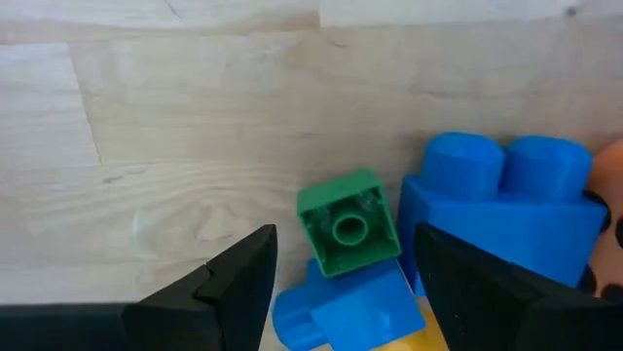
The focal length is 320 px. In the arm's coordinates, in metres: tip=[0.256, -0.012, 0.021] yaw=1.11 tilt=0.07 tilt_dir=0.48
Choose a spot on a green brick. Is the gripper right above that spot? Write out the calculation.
Green brick: pixel (348, 223)
Going straight down, the gripper lands at: (343, 233)
Gap right in the picture: about 0.003 m
Gap up in the picture: about 0.000 m
Picture right, in the arm's axes = (cos(yaw), sin(yaw)) = (cos(1.11), sin(1.11)) = (0.445, 0.896)
Picture up, in the arm's axes = (-sin(yaw), cos(yaw)) = (-0.896, 0.445)
Move = gap right * picture right + gap up * picture up = 0.003 * (0.445, 0.896) + 0.000 * (-0.896, 0.445) = (0.001, 0.003) m
New position = tip + move = (0.256, -0.012) + (0.001, 0.003) = (0.257, -0.009) m
Distance to move = sqrt(0.001^2 + 0.003^2) = 0.003 m
Lined up (within 0.02 m)? 0.003 < 0.02, so yes
